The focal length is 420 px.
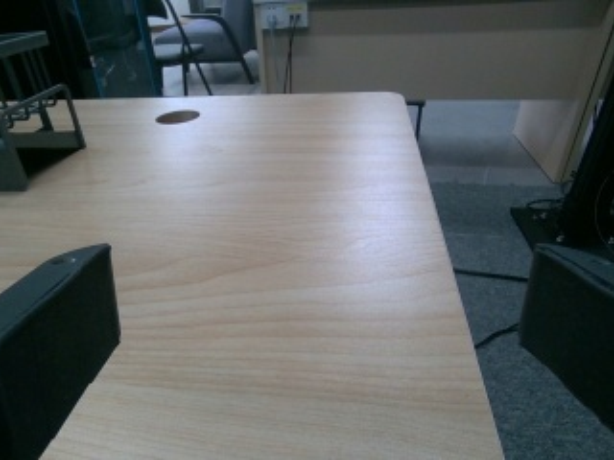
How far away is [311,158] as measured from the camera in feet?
1.14

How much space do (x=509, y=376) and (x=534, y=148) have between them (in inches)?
50.97

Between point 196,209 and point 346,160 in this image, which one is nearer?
point 196,209

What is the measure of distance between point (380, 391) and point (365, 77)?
61.43 inches

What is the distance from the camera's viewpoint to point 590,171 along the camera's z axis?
48.25 inches

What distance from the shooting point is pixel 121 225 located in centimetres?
26.6

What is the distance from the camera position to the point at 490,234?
55.63 inches

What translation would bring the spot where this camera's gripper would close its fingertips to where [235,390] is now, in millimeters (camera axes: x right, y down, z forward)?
(-30, 56, 47)

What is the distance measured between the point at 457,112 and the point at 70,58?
195.2cm

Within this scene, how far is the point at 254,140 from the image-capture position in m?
0.39

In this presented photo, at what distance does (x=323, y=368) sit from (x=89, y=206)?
0.713 feet

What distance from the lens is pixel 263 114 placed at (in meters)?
0.46

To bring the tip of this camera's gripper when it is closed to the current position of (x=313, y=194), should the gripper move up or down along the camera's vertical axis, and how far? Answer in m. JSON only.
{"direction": "up", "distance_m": 0.031}

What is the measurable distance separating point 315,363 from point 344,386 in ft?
0.05

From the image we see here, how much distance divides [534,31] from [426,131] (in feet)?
2.58

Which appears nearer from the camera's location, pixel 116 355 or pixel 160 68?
pixel 116 355

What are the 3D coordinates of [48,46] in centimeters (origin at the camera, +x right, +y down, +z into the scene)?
(-84.4, -60.0, 130.7)

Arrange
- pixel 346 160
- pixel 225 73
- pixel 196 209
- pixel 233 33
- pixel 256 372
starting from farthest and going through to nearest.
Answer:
1. pixel 225 73
2. pixel 233 33
3. pixel 346 160
4. pixel 196 209
5. pixel 256 372

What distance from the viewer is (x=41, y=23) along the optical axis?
1296 mm

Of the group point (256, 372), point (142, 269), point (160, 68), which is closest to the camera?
point (256, 372)

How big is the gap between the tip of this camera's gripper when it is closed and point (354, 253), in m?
0.12

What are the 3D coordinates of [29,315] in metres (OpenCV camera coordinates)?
(-0.042, 0.013, 0.060)

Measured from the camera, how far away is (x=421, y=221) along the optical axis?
0.26m

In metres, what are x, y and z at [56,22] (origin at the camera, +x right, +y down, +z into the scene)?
(-0.821, -0.684, 1.311)

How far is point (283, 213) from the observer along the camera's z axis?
272mm

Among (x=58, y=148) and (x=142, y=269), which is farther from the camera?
(x=58, y=148)

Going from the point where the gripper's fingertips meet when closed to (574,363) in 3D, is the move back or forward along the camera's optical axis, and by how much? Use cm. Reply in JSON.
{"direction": "back", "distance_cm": 3.3}
